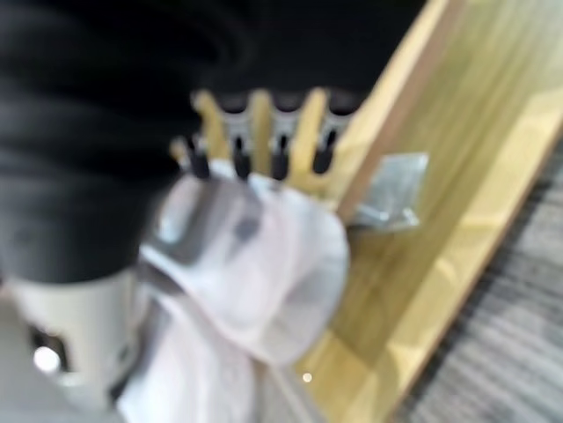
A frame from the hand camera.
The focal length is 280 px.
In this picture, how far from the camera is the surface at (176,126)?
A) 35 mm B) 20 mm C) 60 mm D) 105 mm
C)
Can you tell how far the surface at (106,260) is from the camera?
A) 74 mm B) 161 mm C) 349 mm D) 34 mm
A)
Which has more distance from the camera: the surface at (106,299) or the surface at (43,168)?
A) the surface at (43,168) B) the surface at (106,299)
B)
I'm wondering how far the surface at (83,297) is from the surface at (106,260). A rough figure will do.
15 mm
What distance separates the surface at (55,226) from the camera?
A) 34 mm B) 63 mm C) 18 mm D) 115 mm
B)
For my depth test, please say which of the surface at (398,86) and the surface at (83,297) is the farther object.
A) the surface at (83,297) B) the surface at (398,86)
B)
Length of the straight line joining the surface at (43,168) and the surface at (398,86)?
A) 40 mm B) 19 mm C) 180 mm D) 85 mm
C)
